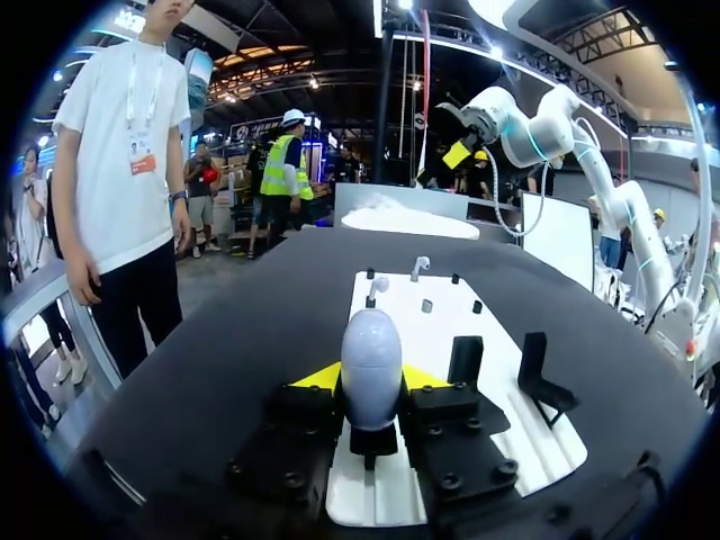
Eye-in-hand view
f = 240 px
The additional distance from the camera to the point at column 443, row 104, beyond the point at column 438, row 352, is 0.156 m.
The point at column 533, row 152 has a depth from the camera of 0.364 m.
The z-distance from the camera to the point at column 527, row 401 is 0.121 m.
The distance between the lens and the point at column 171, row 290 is 0.498 m.
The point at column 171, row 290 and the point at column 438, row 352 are 0.700 m apart.
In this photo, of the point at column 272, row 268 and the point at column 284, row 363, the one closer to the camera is the point at column 284, row 363.
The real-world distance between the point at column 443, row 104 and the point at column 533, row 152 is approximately 0.222 m.
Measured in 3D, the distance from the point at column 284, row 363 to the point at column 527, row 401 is 0.178 m.
